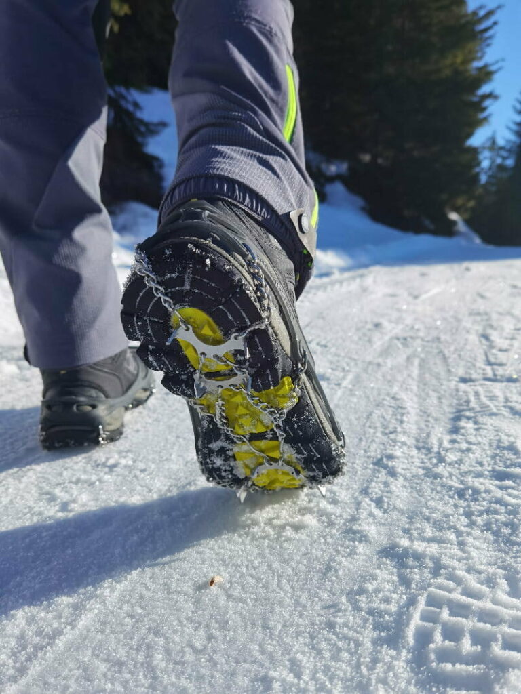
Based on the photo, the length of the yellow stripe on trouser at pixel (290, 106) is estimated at 7.3 cm.
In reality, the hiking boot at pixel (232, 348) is 11.3 cm wide.
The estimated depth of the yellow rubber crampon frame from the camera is 59.9 cm.
